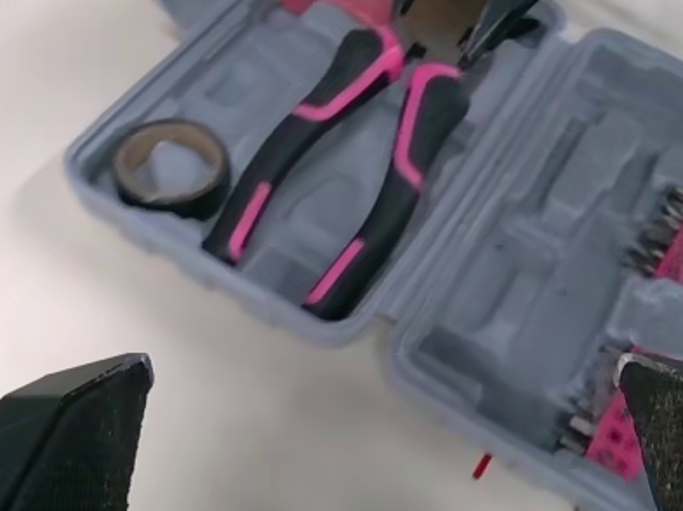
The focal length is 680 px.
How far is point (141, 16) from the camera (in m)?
0.297
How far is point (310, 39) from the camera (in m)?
0.292
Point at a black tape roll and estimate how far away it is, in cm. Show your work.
Pixel: (200, 204)
Endpoints: (113, 156), (230, 175)
Apparent size = √((230 − 113)² + (175 − 156)²) = 119 px
Physical size ≈ 4.2 cm
Distance from the camera = focal length × physical size / apparent size = 680 × 4.2 / 119 = 24.0 cm
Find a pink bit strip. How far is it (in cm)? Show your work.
Pixel: (388, 63)
Endpoints: (319, 121), (398, 40)
Apparent size = √((398 − 319)² + (121 − 40)²) = 113 px
Physical size ≈ 4.1 cm
Distance from the camera = focal length × physical size / apparent size = 680 × 4.1 / 113 = 24.7 cm
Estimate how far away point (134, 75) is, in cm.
28.0
